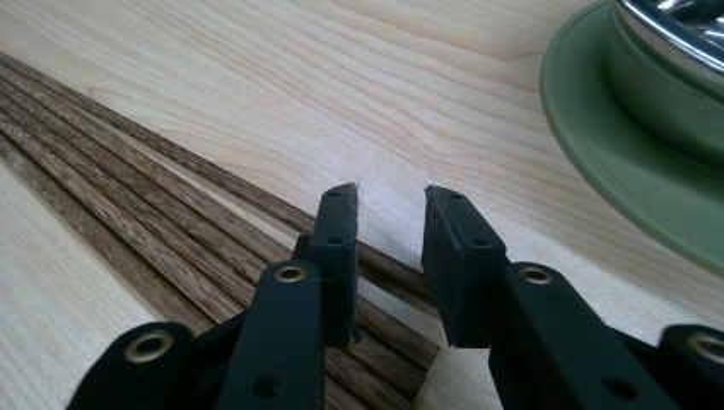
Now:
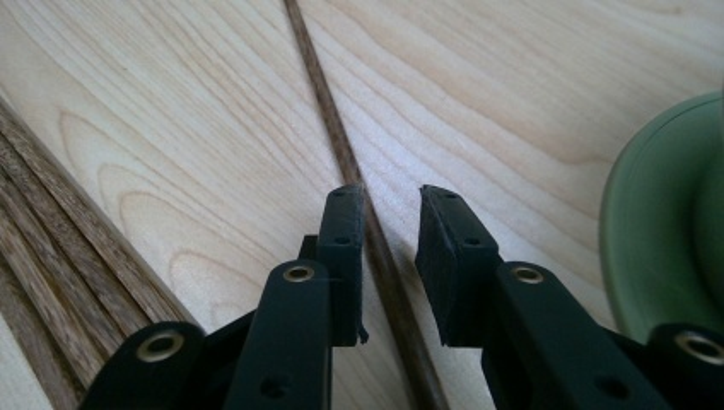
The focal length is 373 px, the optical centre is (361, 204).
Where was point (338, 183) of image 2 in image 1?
[327, 99]
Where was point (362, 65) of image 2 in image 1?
[331, 22]
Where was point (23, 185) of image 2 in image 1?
[69, 134]
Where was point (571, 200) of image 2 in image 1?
[515, 83]
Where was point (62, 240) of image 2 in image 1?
[106, 169]
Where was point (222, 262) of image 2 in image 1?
[241, 165]
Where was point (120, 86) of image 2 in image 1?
[135, 64]
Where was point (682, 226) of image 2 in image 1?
[602, 81]
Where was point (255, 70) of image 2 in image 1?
[245, 38]
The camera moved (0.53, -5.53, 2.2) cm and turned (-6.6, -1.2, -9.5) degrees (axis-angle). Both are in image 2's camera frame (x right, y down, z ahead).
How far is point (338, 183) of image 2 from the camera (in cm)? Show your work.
Same point in image 1: (327, 99)
Lens distortion: small
Without the rotation = (327, 99) rotated by (6.6, 1.2, 9.5) degrees = (356, 47)
Disparity in y = 47 - 183 = -136 px
Pixels from centre = 47 - 204 = -157 px
Depth = (focal length × move down - pixels from centre × move ahead) / disparity = (373 × (-5.53) - (-157) × 2.2) / (-136) = (-2062.69 - (-345.4)) / (-136) = -1717.29 / (-136) = 12.6 cm
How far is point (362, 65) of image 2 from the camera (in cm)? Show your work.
Same point in image 1: (331, 22)
Lens distortion: small
Without the rotation = (331, 22) rotated by (6.6, 1.2, 9.5) degrees = (373, -36)
Disparity in y = -36 - 65 = -101 px
Pixels from centre = -36 - 204 = -240 px
Depth = (focal length × move down - pixels from centre × move ahead) / disparity = (373 × (-5.53) - (-240) × 2.2) / (-101) = (-2062.69 - (-528)) / (-101) = -1534.69 / (-101) = 15.2 cm
